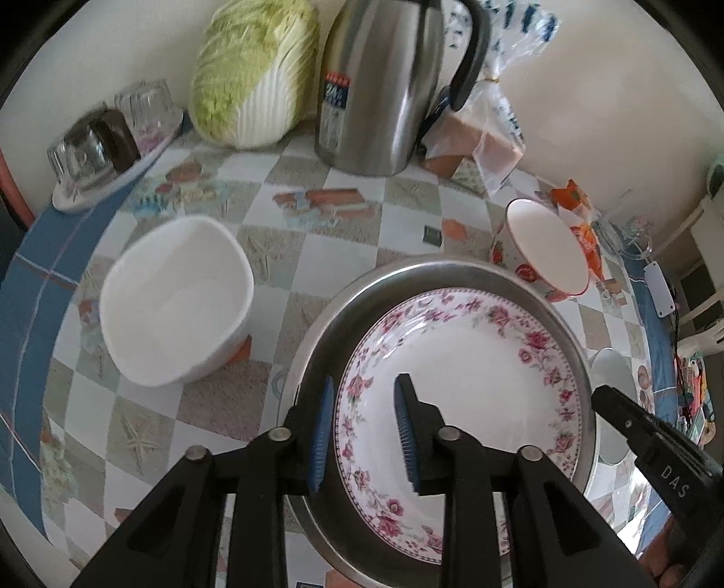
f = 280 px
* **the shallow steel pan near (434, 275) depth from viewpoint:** 18.6 centimetres
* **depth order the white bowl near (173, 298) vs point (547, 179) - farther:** Point (547, 179)
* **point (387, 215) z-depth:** 27.5 centimetres
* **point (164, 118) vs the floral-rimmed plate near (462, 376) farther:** Point (164, 118)
